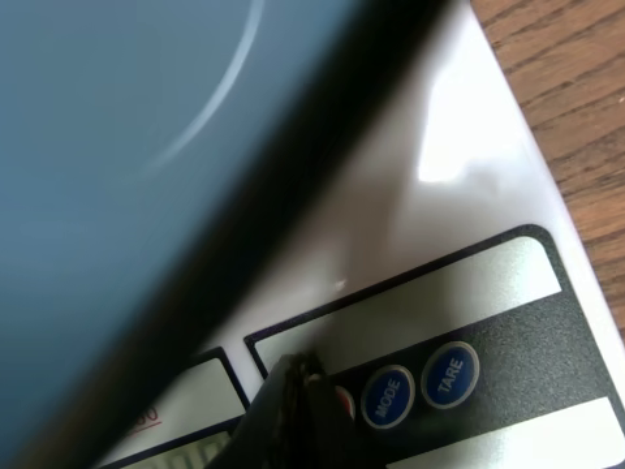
[INFO] the spot at <294, 202> z-depth: 3.6 inches.
[INFO] the spot at <240, 368> camera depth: 3.8 inches.
[INFO] the spot at <186, 397> depth value: 3.9 inches.
